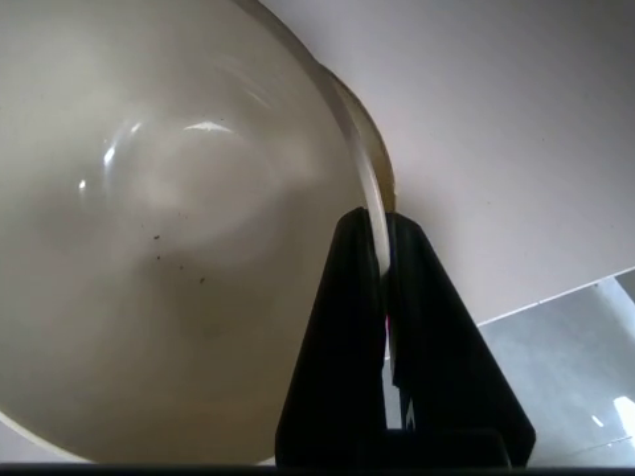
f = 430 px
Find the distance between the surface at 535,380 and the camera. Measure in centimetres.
Maybe 52.0cm.
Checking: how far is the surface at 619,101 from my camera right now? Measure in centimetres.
Estimated at 14.8cm.
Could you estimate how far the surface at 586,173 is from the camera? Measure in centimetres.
15.2cm, roughly.
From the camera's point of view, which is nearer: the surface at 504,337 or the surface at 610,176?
I'd say the surface at 610,176.
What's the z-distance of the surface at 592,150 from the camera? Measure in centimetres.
I'd estimate 15.1cm.
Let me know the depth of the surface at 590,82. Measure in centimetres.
The depth is 15.1cm.
